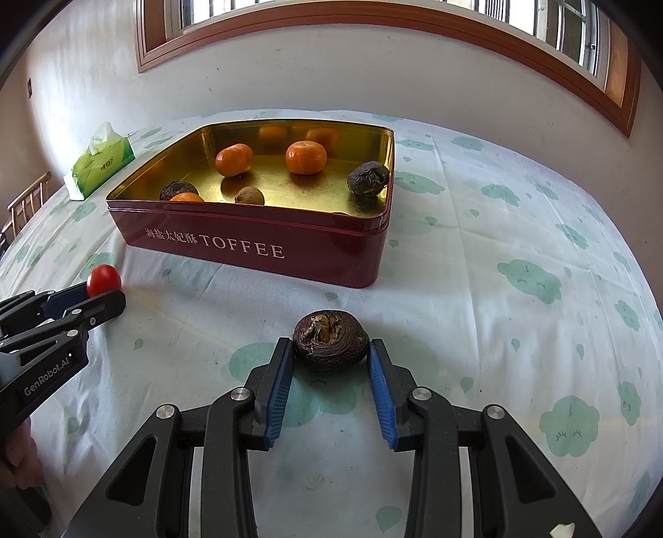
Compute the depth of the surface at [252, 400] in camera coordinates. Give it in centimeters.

7.4 centimeters

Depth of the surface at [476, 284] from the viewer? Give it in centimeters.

16.0 centimeters

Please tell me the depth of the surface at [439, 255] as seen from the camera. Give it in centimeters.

17.7 centimeters

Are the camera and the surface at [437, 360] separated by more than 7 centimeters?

yes

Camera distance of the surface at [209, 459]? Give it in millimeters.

48 millimeters

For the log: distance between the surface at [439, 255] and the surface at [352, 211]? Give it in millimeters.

80 millimeters

